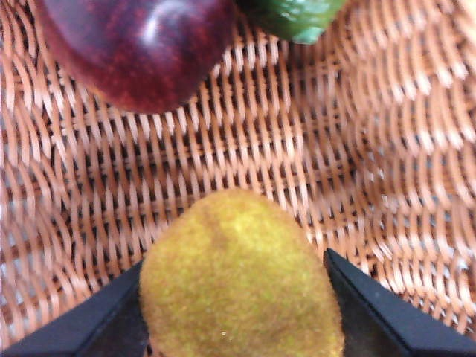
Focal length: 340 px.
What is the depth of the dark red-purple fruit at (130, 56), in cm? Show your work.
Physical span ≈ 5.3 cm
Edge pixels: (53, 56), (222, 56)
Span in pixels = 222 - 53 = 169 px
Distance = focal length * physical span / span in pixels = 340 * 5.3 / 169 = 10.7 cm
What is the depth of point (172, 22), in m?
0.097
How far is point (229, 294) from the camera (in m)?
0.081
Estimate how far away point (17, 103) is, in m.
0.137
